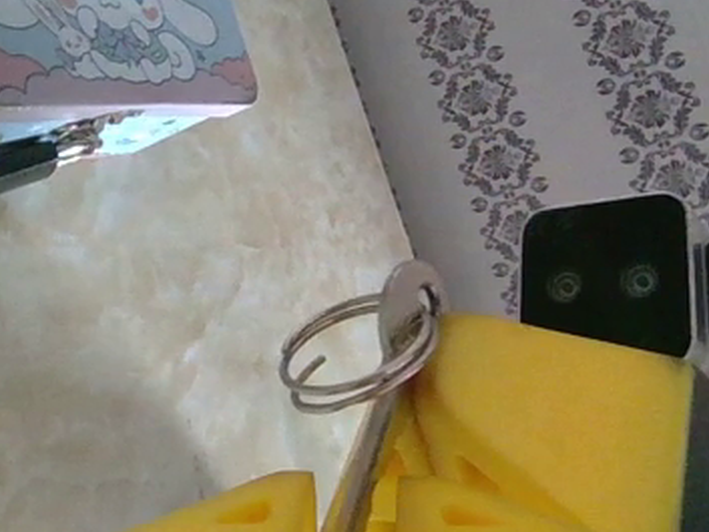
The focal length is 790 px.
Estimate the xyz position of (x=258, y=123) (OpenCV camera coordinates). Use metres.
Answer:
(-0.061, -0.091, 0.497)

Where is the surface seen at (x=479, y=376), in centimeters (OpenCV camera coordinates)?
(1.6, 1.4, 10.1)

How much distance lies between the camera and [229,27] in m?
0.352

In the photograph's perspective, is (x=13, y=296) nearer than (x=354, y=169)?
Yes

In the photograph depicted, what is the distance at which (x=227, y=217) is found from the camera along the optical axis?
17.37 inches

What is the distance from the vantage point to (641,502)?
0.316 feet

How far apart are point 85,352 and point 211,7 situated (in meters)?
0.158

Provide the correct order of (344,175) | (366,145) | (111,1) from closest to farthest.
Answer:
1. (111,1)
2. (344,175)
3. (366,145)

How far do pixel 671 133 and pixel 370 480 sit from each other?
1.929 ft

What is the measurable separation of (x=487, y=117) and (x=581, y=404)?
1.989ft

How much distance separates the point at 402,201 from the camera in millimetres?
727

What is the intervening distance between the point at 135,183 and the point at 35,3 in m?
0.139

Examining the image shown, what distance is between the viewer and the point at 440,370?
0.100 meters

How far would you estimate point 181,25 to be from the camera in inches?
12.56

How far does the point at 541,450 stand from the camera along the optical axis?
9.7cm

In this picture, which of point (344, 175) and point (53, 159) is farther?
point (344, 175)

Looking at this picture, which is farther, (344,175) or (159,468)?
(344,175)

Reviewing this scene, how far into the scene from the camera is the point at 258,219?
46.7 centimetres

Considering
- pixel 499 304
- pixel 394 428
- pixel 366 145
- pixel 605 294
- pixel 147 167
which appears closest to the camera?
pixel 394 428

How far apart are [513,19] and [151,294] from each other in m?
0.431

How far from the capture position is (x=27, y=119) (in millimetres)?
254

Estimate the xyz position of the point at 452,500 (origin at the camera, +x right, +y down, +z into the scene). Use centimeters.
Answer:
(1.0, 2.4, 8.4)

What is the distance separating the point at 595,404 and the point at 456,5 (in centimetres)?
63.0
